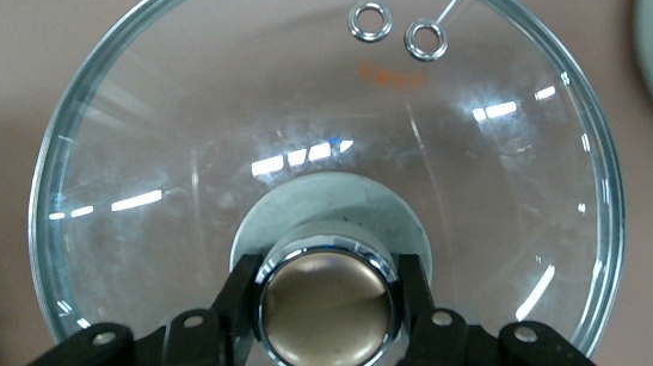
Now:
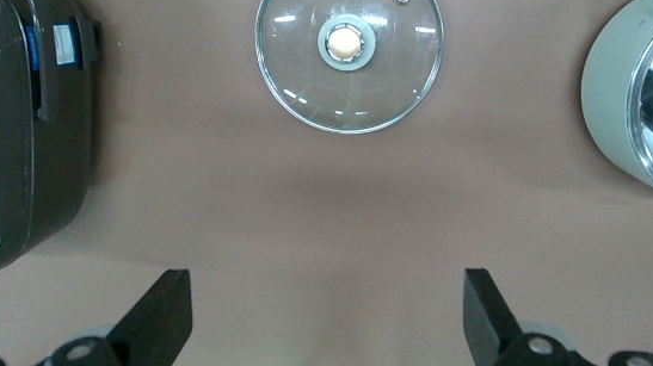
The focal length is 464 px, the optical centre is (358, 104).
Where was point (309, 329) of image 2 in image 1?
out of view
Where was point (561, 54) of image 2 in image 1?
[592, 19]
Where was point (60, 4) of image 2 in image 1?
out of view
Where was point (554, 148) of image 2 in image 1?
[624, 157]
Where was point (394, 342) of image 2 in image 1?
out of view
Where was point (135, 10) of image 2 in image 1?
out of view
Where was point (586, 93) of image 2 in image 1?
out of view
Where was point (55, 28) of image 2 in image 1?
out of view
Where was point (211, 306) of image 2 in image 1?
out of view
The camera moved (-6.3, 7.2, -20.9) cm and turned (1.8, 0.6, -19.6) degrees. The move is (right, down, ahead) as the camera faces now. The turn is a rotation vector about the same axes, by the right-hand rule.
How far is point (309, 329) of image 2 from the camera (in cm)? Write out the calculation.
Same point in image 1: out of view, so can't triangulate
Estimated depth: about 66.4 cm
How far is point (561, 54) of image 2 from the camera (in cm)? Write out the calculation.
Same point in image 1: (592, 19)
Lens distortion: small
Without the rotation = (592, 19) rotated by (-1.8, -0.6, 19.6) degrees = (598, 116)
Disparity in y = 116 - 54 = 62 px
Pixels from centre = 116 - 104 = 12 px
Depth = (focal length * move down - pixels from centre * move ahead) / disparity = (464 * 7.2 - 12 * (-20.9)) / 62 = (3340.8 - (-250.8)) / 62 = 3591.6 / 62 = 57.9 cm
